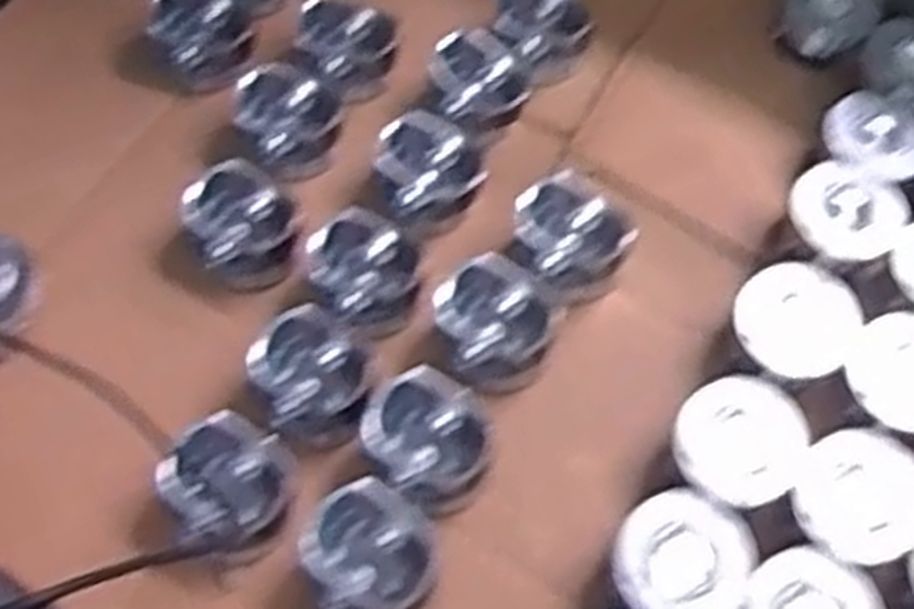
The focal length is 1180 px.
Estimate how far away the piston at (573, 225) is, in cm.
82.5
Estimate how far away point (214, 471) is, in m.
0.688
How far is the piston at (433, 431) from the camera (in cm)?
73.5
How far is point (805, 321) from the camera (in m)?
0.764
